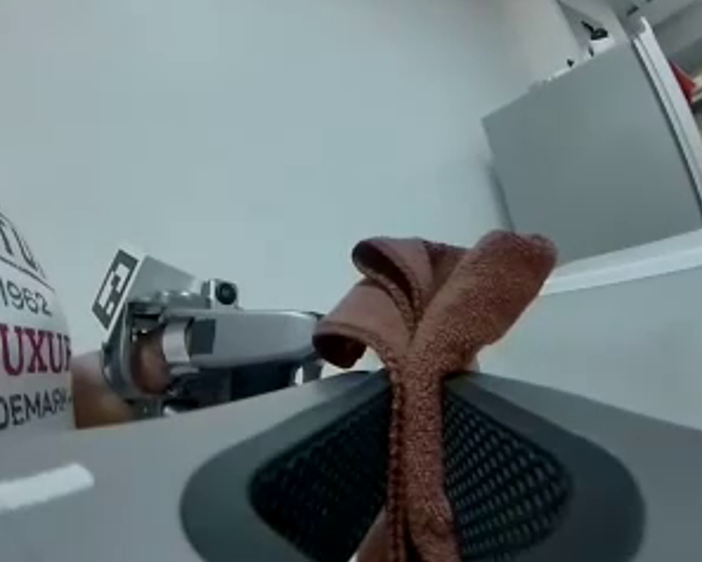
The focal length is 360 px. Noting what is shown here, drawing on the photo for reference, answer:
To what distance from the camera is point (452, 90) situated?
3.623 ft

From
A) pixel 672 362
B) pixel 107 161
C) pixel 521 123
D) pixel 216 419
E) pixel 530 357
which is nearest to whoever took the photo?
pixel 216 419

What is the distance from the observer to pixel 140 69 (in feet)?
2.485

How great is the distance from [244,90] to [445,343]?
3.138 ft

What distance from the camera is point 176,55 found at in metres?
0.791

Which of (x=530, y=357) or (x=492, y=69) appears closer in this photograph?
(x=530, y=357)

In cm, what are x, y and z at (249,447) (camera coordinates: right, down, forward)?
(-2.3, 3.7, 7.9)

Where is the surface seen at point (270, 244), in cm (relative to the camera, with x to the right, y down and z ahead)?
(-18.7, -8.1, 83.8)

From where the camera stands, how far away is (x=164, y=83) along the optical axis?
0.779 metres

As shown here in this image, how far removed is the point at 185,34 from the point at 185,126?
288mm

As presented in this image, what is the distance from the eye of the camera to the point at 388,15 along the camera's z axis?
105.1 centimetres

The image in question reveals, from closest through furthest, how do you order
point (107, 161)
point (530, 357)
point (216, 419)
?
point (216, 419), point (530, 357), point (107, 161)

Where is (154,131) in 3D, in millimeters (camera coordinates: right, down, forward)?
(-474, -325, 766)

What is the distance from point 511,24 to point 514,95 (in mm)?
501

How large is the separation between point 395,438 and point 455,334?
0.124 feet

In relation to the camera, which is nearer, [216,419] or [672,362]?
[216,419]

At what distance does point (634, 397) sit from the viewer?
30.2cm

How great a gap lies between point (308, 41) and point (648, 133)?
985 millimetres

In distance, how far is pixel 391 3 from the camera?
1064 millimetres

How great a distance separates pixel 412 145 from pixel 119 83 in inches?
32.02

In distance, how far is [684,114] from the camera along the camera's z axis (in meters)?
0.506

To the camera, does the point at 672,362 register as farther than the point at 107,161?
No

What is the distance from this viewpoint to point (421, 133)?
1.032m
